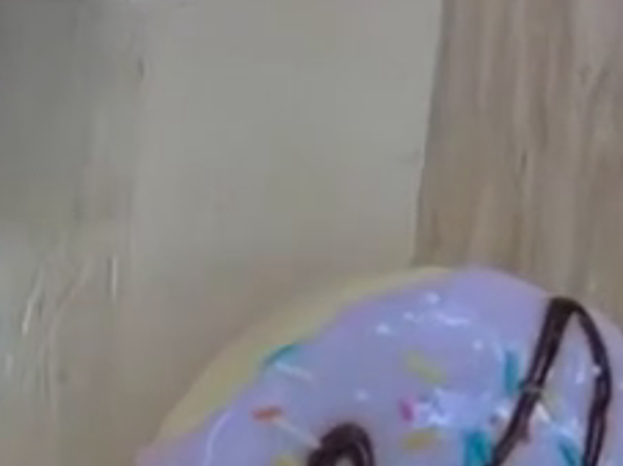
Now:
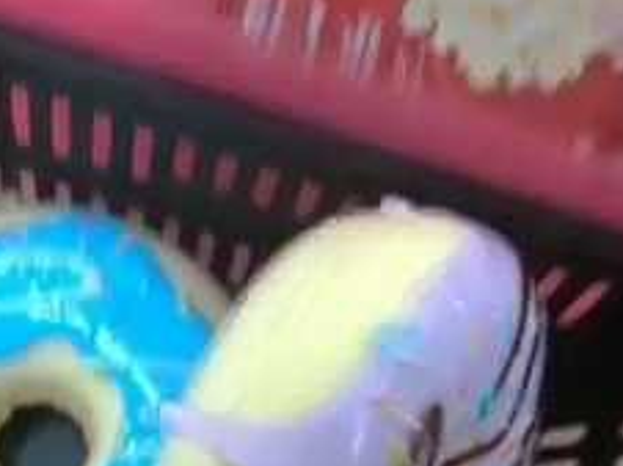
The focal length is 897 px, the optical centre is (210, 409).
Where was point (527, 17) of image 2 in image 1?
out of view
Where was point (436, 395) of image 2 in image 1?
moved
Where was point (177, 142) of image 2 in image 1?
out of view
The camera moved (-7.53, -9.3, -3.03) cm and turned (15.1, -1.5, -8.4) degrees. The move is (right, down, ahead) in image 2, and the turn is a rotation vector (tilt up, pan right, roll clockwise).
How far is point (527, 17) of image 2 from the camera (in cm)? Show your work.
Same point in image 1: out of view, so can't triangulate
Depth ≈ 18.4 cm
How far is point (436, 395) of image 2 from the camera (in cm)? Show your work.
Same point in image 1: it moved, so can't triangulate
Depth ≈ 10.7 cm
